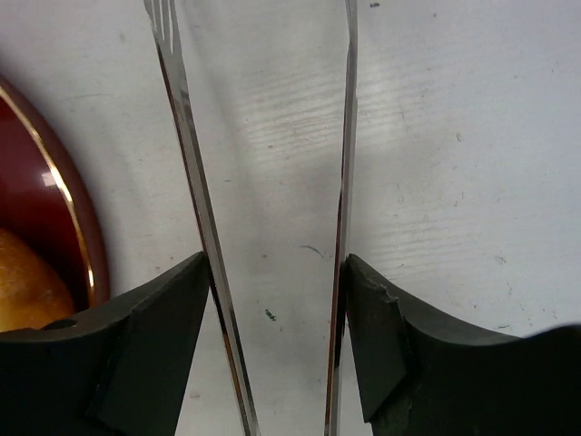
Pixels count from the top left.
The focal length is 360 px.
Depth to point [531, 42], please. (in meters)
That's 0.16m.
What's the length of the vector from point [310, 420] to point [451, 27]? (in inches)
It comes to 9in.
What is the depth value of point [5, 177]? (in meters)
Roughly 0.20m from the viewpoint.
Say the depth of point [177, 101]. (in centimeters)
It's about 18cm away.
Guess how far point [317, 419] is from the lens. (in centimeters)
Roughly 21cm.
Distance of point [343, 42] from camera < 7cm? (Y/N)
N.
